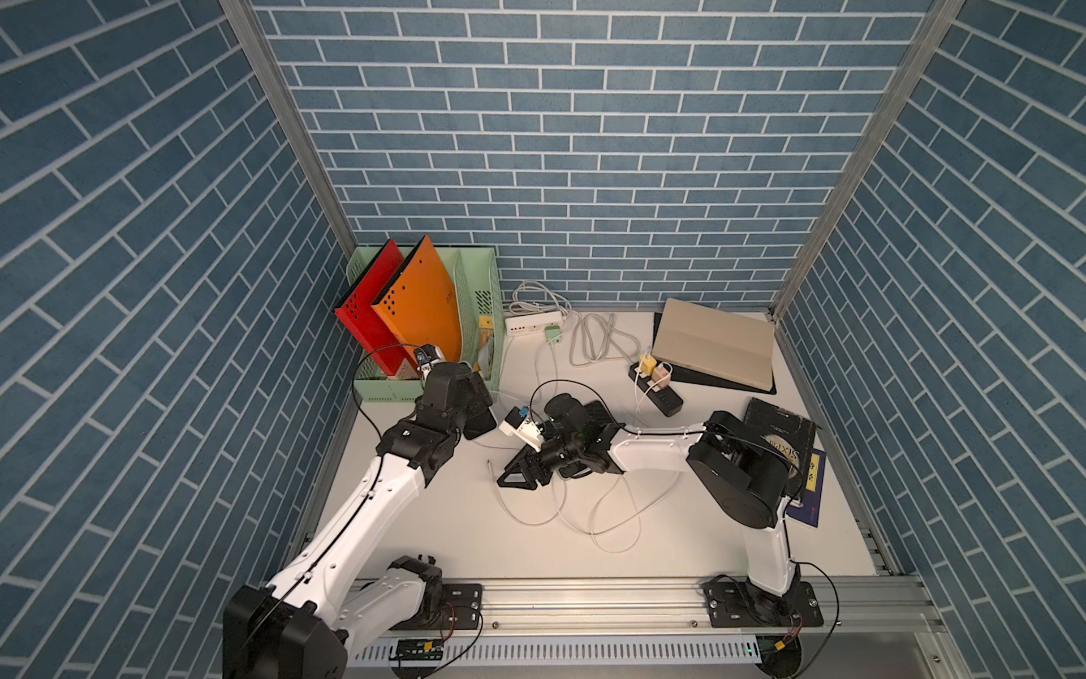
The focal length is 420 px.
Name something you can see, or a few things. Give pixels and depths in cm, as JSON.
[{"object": "white coiled power cord", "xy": [591, 335], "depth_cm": 117.9}, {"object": "pink USB charger", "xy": [661, 375], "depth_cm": 100.0}, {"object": "white power strip", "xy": [529, 325], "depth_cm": 114.9}, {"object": "yellow USB charger", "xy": [647, 364], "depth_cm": 102.4}, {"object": "red file folder", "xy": [356, 313], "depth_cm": 84.3}]
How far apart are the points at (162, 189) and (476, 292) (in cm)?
61.8
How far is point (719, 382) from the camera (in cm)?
107.9
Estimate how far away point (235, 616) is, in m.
0.383
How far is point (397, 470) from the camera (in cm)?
51.5
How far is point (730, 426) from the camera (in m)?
0.554
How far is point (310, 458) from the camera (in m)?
0.931
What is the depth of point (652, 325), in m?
1.197
